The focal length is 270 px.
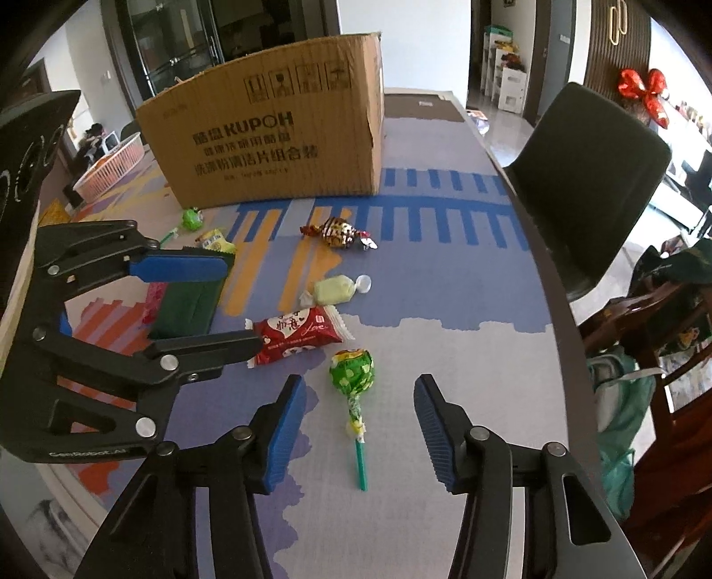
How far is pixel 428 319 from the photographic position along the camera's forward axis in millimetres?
172

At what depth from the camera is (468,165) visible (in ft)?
0.889

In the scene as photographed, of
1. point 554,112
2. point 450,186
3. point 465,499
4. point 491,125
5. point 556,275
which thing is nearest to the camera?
point 465,499

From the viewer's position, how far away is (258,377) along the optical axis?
160mm

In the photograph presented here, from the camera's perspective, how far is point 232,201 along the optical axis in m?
0.256

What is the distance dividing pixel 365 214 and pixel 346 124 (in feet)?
0.265

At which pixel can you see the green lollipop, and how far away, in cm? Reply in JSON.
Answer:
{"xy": [352, 372], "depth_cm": 13.4}

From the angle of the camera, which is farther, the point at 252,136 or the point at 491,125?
the point at 491,125

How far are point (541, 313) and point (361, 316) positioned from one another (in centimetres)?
12.9

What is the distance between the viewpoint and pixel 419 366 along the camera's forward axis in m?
0.156

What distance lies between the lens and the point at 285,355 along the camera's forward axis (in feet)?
0.531

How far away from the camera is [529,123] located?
7.220 feet

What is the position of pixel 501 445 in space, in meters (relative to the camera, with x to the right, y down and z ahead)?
(0.043, 0.042, 0.067)

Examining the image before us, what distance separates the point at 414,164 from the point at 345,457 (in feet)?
0.947

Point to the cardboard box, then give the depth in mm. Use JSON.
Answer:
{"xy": [276, 134], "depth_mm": 186}

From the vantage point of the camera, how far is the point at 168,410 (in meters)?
0.073

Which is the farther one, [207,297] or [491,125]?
[491,125]

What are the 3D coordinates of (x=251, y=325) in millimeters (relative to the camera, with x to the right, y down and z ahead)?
(-71, 13, 170)

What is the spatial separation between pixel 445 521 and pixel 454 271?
0.536ft
